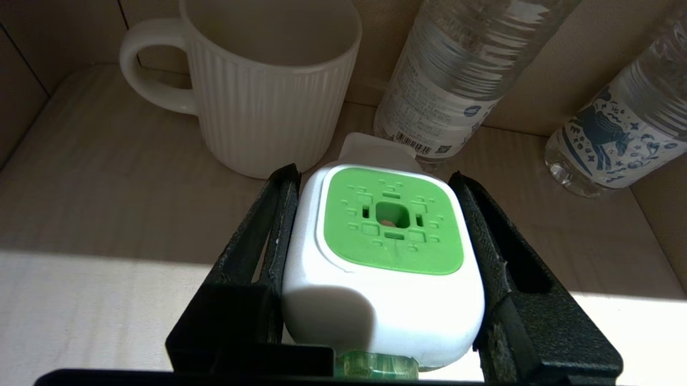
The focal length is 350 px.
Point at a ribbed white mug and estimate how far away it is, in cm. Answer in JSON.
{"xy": [269, 96], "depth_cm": 17.5}
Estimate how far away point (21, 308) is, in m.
0.167
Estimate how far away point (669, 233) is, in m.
0.279
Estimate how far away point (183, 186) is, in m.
0.219
